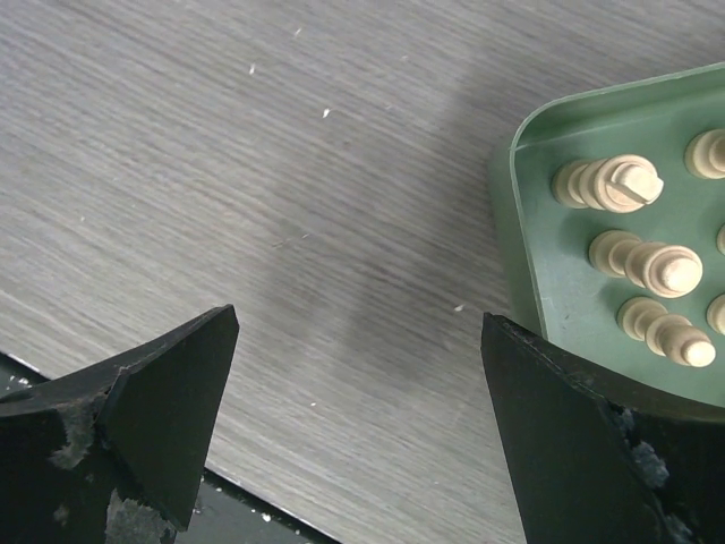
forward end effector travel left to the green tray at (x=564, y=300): 0.021 m
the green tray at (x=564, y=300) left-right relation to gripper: Right
